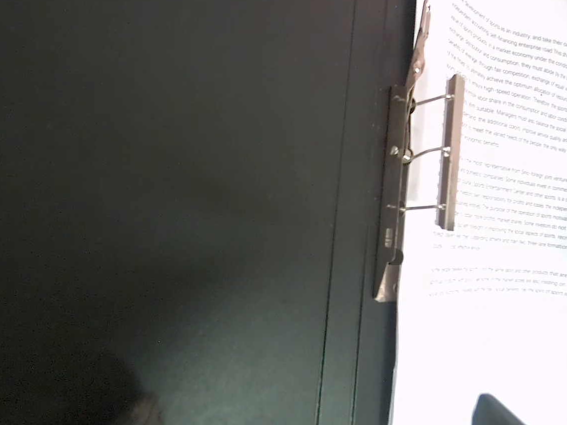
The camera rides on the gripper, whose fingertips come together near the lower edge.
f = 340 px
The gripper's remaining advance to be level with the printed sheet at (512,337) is 4.9 in.
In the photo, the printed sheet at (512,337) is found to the right of the gripper.
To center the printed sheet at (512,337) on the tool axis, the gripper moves 5.9 in to the right and 3.9 in down.
